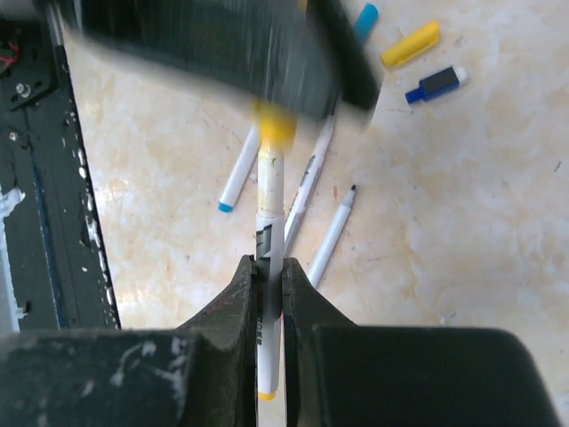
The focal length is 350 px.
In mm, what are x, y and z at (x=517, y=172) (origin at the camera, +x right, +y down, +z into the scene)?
(151, -29, 223)

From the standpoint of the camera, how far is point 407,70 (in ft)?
0.82

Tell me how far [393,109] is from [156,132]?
0.681 feet

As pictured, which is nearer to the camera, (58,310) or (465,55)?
(465,55)

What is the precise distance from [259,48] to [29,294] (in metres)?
0.38

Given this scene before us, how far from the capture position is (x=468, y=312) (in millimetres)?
226

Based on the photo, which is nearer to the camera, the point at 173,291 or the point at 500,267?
the point at 500,267

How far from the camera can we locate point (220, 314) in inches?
3.40

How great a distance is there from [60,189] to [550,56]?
0.43 metres

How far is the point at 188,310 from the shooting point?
29.4 centimetres

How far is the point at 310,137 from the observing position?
0.885ft

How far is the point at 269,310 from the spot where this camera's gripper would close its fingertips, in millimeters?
59

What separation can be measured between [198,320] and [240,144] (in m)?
0.23

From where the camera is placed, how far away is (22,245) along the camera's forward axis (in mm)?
356

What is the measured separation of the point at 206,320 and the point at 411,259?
7.48 inches

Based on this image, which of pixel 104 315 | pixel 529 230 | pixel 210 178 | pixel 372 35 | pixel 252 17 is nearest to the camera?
pixel 252 17

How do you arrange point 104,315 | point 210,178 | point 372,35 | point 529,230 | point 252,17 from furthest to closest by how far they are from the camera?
point 104,315
point 210,178
point 372,35
point 529,230
point 252,17

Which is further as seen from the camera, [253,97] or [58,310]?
[58,310]

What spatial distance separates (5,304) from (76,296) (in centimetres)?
9.4

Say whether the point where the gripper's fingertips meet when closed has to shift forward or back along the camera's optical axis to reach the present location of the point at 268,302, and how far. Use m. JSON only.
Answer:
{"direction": "back", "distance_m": 0.054}

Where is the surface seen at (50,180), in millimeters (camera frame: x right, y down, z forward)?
(-242, -38, 356)

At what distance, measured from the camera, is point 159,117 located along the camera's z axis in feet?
1.05

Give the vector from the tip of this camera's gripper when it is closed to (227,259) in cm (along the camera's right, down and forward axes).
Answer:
(-4.3, 1.5, 13.7)

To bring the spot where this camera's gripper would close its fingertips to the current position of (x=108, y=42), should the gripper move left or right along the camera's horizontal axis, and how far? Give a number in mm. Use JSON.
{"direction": "left", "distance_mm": 48}

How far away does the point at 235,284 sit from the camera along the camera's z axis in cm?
10.9

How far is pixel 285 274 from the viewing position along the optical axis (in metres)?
0.12

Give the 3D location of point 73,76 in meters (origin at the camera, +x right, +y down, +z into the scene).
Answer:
(-0.221, -0.146, 0.360)
